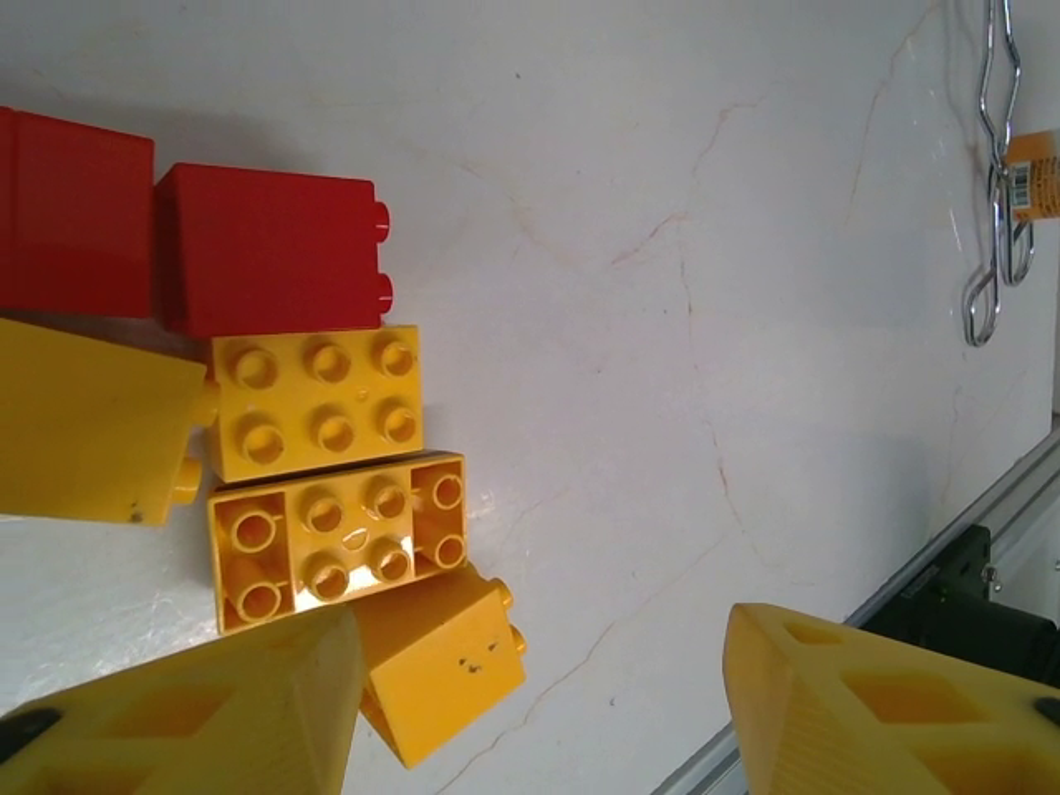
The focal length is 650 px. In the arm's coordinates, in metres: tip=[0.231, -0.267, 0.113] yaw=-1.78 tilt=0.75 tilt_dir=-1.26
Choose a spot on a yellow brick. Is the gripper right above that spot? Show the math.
Yellow brick: pixel (310, 542)
Going straight down, the gripper lands at: (340, 522)
Gap right in the image ~ -0.007 m
Gap up in the image ~ -0.005 m
Image right, in the arm's axes = (cos(yaw), sin(yaw)) = (cos(-1.78), sin(-1.78)) = (-0.208, -0.978)
Image up, in the arm's axes = (-sin(yaw), cos(yaw)) = (0.978, -0.208)
Move = gap right * image right + gap up * image up = -0.007 * (-0.208, -0.978) + (-0.005) * (0.978, -0.208) = (-0.003, 0.008) m
New position = tip + move = (0.231, -0.267) + (-0.003, 0.008) = (0.228, -0.259) m
Length of the move = sqrt((-0.003)**2 + 0.008**2) = 0.009 m
Lined up (within 0.02 m)? 0.009 < 0.02, so yes
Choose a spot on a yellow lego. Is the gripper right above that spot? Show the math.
Yellow lego: pixel (96, 414)
Going straight down, the gripper lands at: (340, 522)
Gap right in the image ~ -0.047 m
Gap up in the image ~ 0.031 m
Image right, in the arm's axes = (cos(yaw), sin(yaw)) = (cos(-1.78), sin(-1.78)) = (-0.208, -0.978)
Image up, in the arm's axes = (-sin(yaw), cos(yaw)) = (0.978, -0.208)
Move = gap right * image right + gap up * image up = -0.047 * (-0.208, -0.978) + 0.031 * (0.978, -0.208) = (0.040, 0.040) m
New position = tip + move = (0.231, -0.267) + (0.040, 0.040) = (0.271, -0.227) m
Length of the move = sqrt(0.040**2 + 0.040**2) = 0.057 m
Lined up (within 0.02 m)? 0.057 >= 0.02, so no
